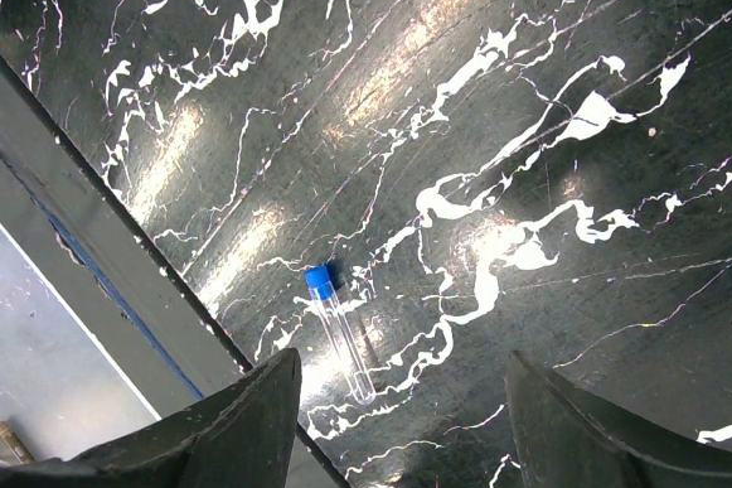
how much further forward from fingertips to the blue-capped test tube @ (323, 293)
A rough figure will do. 9 centimeters
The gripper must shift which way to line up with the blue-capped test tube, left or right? left
